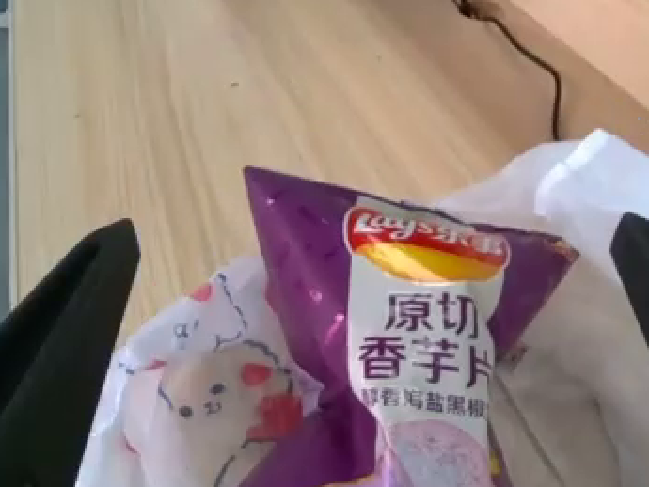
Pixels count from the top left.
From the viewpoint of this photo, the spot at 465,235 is 0.205 m away.
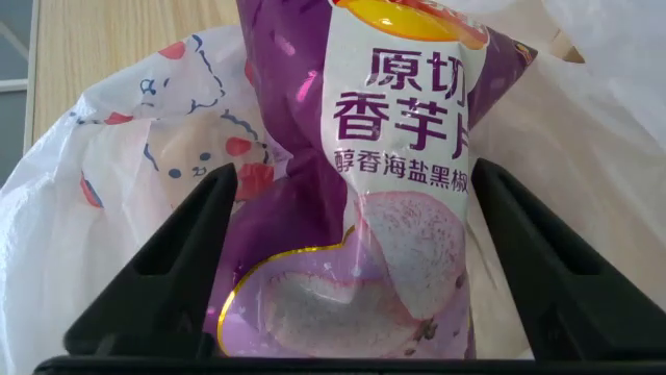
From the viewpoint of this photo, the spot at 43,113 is 0.215 m away.
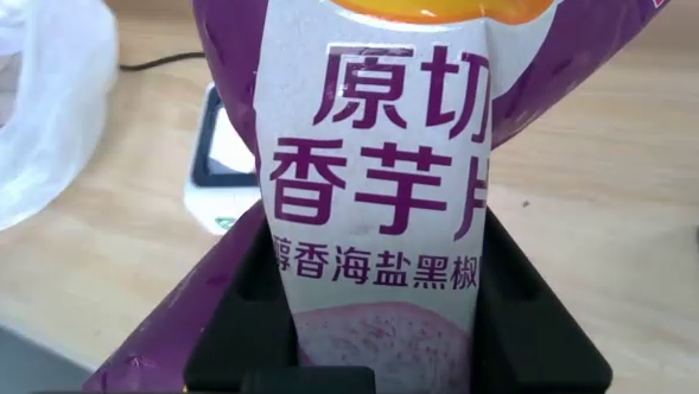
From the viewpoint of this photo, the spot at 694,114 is 0.295 m away.
